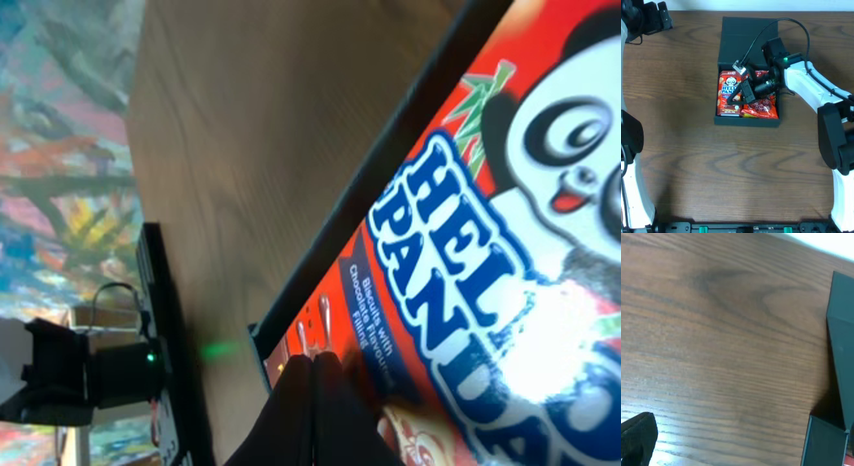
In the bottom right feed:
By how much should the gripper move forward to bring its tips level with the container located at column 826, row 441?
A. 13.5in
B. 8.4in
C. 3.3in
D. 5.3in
D
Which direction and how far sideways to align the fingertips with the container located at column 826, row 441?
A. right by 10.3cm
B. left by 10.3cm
A
